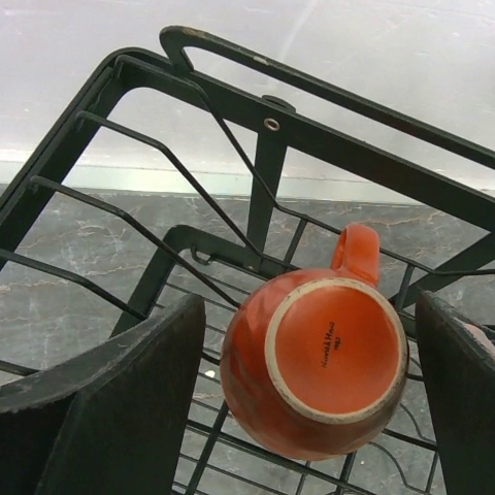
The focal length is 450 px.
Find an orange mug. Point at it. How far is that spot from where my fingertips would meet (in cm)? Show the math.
Where the fingertips would meet: pixel (307, 304), depth ≈ 14.9 cm
Orange mug: pixel (317, 350), depth ≈ 11.6 cm
Forward = object depth − fingertip depth = 11.6 − 14.9 = -3.3 cm
Right of the fingertips ≈ 0.3 cm
Down from the fingertips ≈ 0.8 cm
Straight-line distance = √(forward² + right² + down²) = √((-3.3)² + 0.3² + 0.8²) = 3.4 cm
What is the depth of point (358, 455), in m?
0.328
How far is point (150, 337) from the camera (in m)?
0.105
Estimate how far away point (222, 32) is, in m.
0.263
